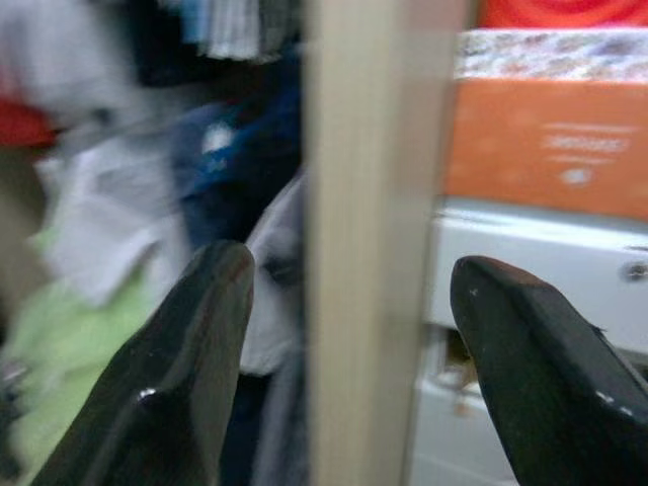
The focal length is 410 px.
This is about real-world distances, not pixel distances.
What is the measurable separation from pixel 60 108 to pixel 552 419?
574 millimetres

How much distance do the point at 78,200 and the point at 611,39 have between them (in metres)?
0.62

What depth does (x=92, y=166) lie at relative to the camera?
0.52 m

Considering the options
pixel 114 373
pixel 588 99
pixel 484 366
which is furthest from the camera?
pixel 588 99

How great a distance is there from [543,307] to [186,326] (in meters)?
0.06

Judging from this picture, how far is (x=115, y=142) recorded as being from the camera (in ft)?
1.69

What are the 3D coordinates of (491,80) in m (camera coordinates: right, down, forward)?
(0.164, -0.162, 0.412)

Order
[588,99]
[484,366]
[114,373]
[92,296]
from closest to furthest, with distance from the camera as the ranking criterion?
[114,373], [484,366], [588,99], [92,296]

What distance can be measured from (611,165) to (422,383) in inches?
14.18

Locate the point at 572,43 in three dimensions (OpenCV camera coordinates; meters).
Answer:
(0.242, -0.197, 0.407)

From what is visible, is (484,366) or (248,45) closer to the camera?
(484,366)

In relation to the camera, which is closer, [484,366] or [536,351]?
[536,351]

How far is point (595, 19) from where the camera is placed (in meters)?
0.44

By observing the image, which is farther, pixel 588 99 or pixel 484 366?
pixel 588 99

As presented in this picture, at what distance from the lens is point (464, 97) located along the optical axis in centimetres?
42.4

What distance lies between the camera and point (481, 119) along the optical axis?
1.398 feet

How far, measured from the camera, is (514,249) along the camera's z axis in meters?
0.44

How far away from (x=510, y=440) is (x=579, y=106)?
0.41 meters

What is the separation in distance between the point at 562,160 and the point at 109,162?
1.721 feet

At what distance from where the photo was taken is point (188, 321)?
66 mm

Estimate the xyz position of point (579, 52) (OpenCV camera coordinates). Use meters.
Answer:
(0.248, -0.187, 0.405)

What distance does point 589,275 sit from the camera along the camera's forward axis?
0.43m

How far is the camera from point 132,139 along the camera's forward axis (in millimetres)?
515
